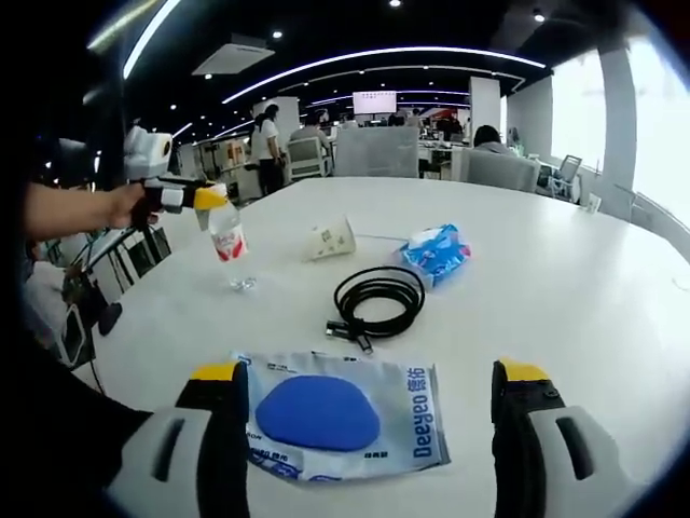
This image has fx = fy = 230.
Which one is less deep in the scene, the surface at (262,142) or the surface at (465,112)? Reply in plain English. The surface at (262,142) is closer to the camera.
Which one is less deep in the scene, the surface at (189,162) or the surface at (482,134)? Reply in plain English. The surface at (482,134) is closer to the camera.
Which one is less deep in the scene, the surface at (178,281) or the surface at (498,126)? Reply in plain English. The surface at (178,281) is closer to the camera.
